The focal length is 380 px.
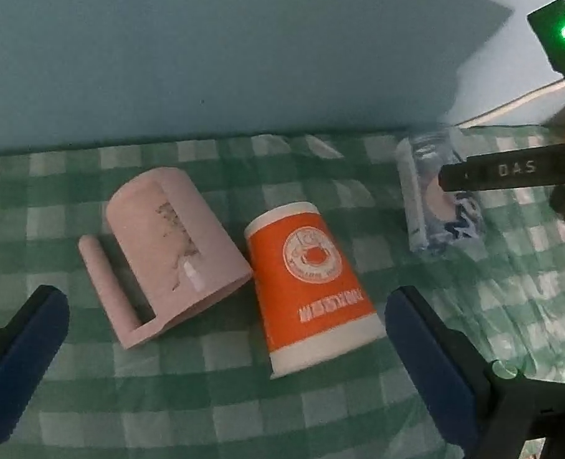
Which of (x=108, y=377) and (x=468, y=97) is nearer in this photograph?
(x=108, y=377)

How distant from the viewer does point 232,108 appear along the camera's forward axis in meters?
0.299

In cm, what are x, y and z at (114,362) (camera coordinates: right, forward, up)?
(-12.3, 25.9, -10.5)

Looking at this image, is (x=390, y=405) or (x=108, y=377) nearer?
(x=108, y=377)

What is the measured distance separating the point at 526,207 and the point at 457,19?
0.257m

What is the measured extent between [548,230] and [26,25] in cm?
54.5

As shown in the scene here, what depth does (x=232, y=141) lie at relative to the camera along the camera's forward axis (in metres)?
0.332

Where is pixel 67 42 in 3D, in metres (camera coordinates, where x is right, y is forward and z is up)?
(-0.131, 0.188, 0.114)

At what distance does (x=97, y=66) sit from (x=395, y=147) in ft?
0.937

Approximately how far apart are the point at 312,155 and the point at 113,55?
196 mm

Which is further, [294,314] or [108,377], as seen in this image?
[108,377]

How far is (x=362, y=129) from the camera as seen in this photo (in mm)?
371

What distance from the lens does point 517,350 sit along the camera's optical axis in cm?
33.3

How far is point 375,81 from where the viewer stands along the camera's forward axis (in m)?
0.296

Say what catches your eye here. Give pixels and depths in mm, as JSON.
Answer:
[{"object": "orange paper cup", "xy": [308, 291], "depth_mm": 236}, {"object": "pink handled mug", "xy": [164, 255], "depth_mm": 226}, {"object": "green checked cloth", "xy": [164, 441], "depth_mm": 250}]

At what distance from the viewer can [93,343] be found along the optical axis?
0.259m

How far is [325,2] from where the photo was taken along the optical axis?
205 millimetres

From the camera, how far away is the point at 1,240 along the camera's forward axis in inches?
10.24
